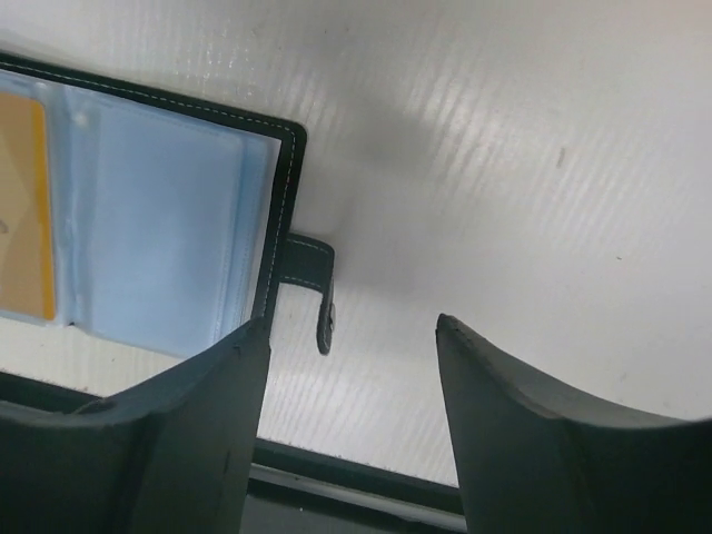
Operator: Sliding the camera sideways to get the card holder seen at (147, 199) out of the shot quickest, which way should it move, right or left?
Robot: Right
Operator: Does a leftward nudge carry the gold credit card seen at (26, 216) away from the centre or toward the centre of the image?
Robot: Away from the centre
